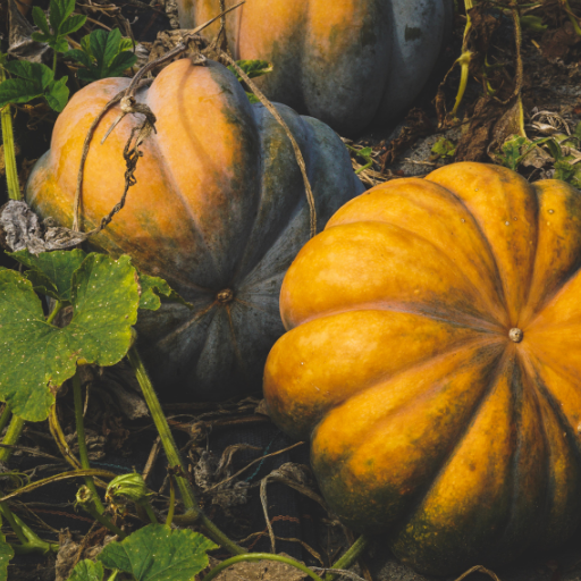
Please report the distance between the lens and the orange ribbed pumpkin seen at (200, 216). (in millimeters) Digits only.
810
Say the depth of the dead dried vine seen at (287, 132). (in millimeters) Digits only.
833
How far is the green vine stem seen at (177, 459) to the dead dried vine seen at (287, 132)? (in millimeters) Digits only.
315
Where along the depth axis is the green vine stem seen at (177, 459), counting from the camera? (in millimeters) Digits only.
752
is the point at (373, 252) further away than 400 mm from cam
yes
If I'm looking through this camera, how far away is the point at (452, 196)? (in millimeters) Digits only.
788
